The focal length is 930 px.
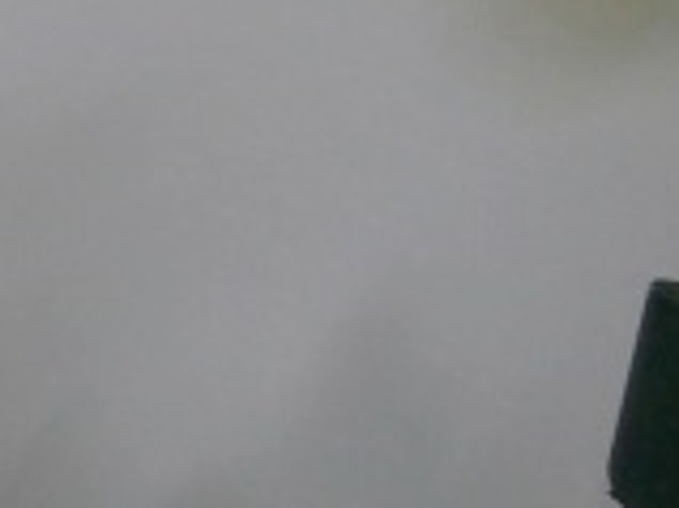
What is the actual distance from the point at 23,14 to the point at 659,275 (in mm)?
130

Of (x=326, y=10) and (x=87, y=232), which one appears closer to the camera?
(x=87, y=232)

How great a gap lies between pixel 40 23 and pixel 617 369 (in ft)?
0.409

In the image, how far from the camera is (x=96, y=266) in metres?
0.154

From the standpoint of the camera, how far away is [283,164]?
6.91 inches

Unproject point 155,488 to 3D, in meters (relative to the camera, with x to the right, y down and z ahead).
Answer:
(-0.027, 0.035, 0.134)

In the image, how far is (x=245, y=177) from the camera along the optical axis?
17.2cm

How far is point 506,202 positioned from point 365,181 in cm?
2.6

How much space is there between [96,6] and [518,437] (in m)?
0.116

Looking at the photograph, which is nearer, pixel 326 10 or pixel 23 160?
pixel 23 160

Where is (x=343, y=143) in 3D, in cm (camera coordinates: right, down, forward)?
(0.0, -2.1, 18.2)

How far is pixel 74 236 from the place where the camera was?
15.6 centimetres

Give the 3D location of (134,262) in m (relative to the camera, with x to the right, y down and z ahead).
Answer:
(-0.035, 0.001, 0.156)

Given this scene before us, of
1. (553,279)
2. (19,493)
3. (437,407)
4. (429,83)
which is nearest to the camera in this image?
(19,493)

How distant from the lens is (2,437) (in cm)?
13.3

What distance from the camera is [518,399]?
0.522 ft

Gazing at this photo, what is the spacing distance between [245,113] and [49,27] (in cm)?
4.3

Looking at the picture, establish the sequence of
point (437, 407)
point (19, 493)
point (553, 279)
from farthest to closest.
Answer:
1. point (553, 279)
2. point (437, 407)
3. point (19, 493)

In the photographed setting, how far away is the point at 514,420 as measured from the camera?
0.157 metres

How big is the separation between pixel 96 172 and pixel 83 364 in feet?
0.128

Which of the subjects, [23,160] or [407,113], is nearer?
[23,160]

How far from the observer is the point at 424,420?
152 millimetres

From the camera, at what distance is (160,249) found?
0.159 meters
